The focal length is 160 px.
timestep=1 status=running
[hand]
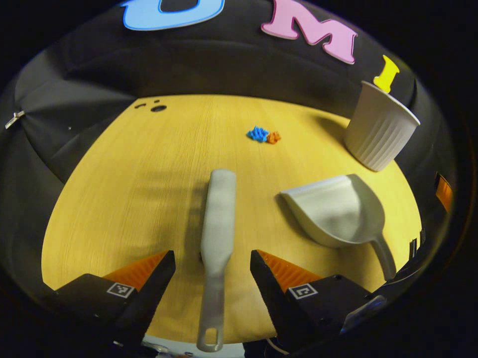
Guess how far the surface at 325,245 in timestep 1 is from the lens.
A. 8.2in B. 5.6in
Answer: A. 8.2in
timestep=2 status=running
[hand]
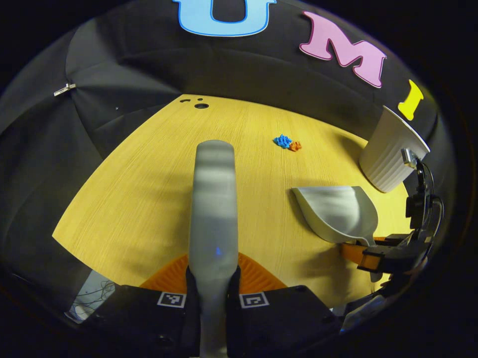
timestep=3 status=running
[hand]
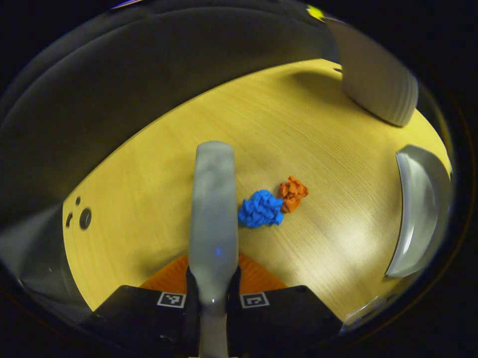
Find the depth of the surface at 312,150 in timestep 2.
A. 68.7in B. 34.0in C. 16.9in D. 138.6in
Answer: C. 16.9in
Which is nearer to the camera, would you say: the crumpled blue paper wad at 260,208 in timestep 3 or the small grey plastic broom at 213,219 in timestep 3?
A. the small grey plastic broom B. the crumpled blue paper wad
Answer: A. the small grey plastic broom
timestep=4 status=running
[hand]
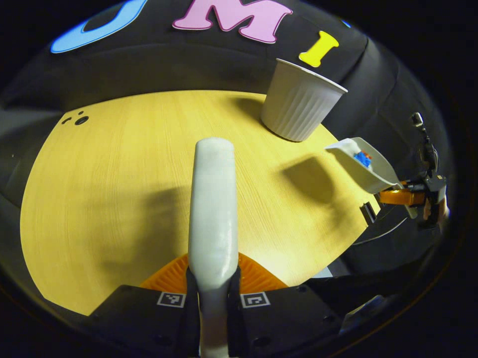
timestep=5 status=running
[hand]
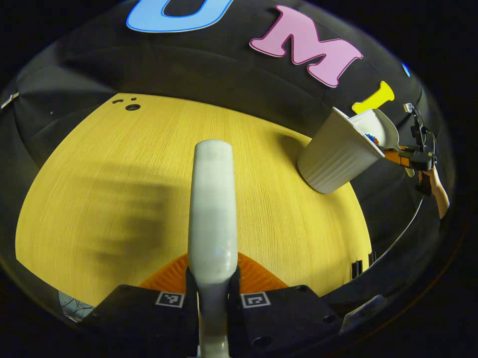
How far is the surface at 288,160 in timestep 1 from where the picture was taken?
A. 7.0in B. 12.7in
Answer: B. 12.7in
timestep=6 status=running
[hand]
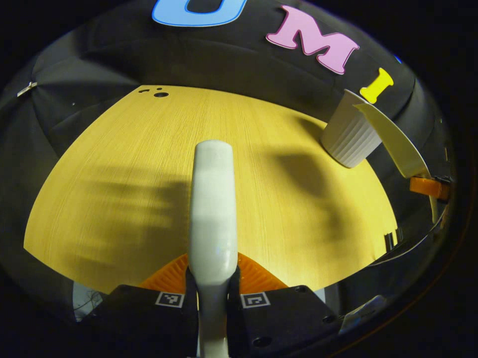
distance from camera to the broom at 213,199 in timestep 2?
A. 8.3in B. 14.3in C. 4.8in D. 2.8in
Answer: C. 4.8in
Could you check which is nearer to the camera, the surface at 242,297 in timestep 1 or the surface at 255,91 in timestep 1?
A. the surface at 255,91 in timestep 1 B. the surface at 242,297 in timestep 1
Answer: B. the surface at 242,297 in timestep 1
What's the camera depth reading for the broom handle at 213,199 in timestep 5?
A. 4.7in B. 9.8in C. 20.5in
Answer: A. 4.7in
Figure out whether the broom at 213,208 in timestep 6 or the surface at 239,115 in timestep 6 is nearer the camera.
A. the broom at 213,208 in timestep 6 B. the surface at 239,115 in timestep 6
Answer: A. the broom at 213,208 in timestep 6
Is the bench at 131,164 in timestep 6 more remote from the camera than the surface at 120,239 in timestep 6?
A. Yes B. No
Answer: A. Yes
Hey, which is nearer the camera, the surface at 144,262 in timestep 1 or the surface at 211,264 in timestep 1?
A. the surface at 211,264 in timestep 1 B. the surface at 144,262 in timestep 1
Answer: B. the surface at 144,262 in timestep 1
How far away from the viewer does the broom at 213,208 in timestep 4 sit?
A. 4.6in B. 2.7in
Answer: A. 4.6in
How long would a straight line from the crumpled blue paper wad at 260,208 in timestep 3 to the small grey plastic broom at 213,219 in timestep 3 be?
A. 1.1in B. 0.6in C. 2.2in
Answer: C. 2.2in
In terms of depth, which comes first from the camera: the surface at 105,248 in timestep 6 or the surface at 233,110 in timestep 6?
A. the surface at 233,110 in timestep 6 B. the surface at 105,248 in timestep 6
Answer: B. the surface at 105,248 in timestep 6
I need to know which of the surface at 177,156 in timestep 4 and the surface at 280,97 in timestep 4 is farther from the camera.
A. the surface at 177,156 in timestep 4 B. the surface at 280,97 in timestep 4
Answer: B. the surface at 280,97 in timestep 4
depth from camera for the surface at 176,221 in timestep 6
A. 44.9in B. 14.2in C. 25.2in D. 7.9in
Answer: D. 7.9in
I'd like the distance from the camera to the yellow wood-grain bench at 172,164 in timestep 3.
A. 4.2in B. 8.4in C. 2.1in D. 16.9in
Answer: B. 8.4in
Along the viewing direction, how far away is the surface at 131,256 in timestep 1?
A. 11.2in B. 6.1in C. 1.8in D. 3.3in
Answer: B. 6.1in
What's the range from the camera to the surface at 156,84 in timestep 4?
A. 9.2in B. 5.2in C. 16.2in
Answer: C. 16.2in
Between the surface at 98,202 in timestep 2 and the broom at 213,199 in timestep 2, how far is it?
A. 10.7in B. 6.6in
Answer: A. 10.7in
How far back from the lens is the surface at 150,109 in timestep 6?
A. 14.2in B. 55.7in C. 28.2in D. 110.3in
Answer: A. 14.2in
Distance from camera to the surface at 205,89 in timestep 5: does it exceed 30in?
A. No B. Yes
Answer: A. No
